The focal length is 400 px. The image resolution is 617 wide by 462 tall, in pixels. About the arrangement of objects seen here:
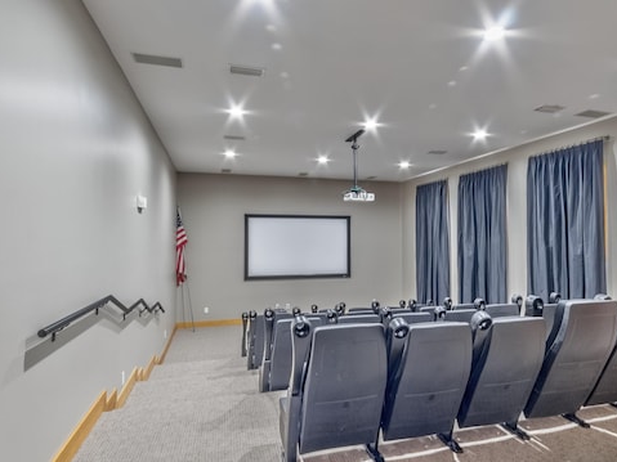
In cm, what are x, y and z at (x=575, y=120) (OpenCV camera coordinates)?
(353, -146, 501)

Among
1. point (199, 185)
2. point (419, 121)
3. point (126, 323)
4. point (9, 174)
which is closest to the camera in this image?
point (9, 174)

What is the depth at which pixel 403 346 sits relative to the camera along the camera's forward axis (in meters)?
2.32

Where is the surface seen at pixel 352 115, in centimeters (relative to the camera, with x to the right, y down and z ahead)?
(56, -145, 493)

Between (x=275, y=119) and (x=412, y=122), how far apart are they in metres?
1.82

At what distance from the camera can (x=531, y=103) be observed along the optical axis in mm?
4431

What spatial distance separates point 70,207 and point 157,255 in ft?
11.5

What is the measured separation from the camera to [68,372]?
2.58 metres

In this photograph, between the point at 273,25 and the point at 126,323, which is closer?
the point at 273,25

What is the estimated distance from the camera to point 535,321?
242 cm

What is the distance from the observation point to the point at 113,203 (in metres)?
3.53

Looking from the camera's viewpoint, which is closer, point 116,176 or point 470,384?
point 470,384

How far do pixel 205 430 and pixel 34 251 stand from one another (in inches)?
71.9

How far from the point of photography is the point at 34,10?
2123 millimetres

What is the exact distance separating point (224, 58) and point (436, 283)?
266 inches

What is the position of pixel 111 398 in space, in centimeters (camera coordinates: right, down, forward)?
(-165, 141, 348)

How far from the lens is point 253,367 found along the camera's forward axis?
4.99 m

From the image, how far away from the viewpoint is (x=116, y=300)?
3454 millimetres

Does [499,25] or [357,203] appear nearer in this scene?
[499,25]

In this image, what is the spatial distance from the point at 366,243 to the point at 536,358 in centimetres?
739

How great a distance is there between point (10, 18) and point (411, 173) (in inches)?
312

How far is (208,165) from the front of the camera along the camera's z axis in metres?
8.16

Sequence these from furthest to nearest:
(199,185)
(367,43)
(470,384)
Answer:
1. (199,185)
2. (367,43)
3. (470,384)
